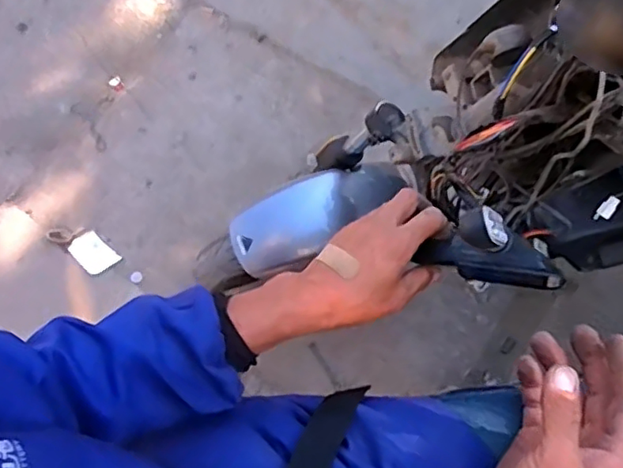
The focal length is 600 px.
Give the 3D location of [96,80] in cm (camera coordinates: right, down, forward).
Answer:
(-48.1, -34.5, 132.6)

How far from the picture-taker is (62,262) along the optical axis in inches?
45.59

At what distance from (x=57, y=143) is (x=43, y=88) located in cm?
14.4

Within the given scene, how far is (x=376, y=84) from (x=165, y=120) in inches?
18.18

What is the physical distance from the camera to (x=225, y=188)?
1.243 metres

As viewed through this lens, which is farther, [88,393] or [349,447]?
[349,447]

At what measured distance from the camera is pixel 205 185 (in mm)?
1242

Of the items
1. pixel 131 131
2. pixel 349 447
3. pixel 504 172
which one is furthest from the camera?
pixel 131 131

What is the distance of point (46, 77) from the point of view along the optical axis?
1.325 metres

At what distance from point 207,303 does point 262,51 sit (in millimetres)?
963

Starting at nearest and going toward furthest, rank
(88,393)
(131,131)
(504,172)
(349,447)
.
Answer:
(88,393) < (349,447) < (504,172) < (131,131)

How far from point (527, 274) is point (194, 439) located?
0.290m

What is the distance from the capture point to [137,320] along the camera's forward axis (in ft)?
1.495

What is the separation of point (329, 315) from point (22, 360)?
0.753ft

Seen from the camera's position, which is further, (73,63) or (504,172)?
(73,63)

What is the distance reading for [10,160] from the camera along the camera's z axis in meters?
1.258

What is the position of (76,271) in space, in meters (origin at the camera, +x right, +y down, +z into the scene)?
(-0.449, 0.068, 1.153)

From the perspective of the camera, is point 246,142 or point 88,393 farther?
point 246,142

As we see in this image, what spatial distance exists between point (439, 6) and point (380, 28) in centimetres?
14.1

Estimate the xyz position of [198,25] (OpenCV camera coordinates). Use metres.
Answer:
(-0.262, -0.484, 1.367)

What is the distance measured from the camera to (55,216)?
1.219 metres

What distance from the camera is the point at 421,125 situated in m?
0.618

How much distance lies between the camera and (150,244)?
1181 mm
